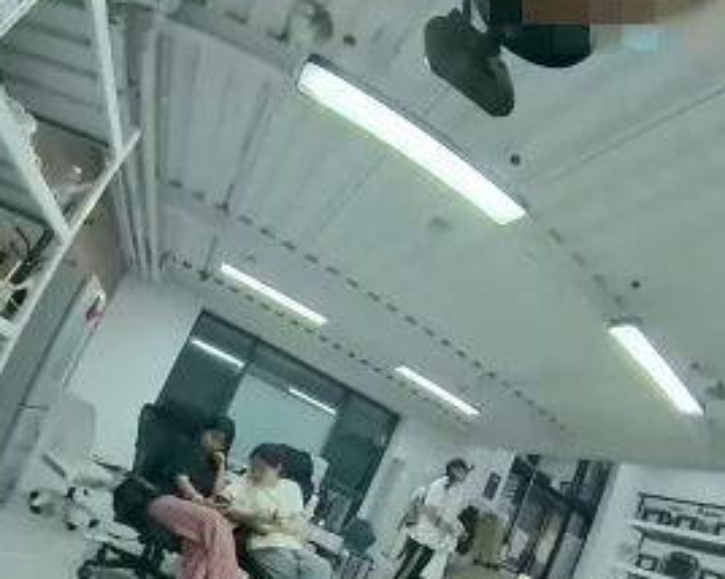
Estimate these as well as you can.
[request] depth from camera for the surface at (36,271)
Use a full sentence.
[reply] Measured from the camera, the surface at (36,271) is 152 centimetres away.
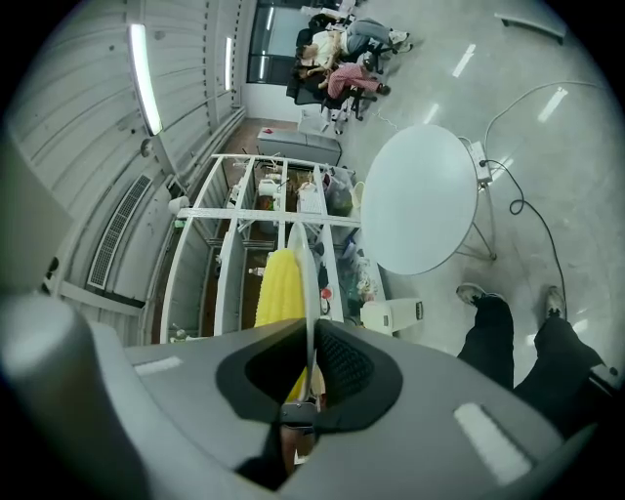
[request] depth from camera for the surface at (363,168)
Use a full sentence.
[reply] Measured from the camera, the surface at (363,168) is 172 centimetres away.
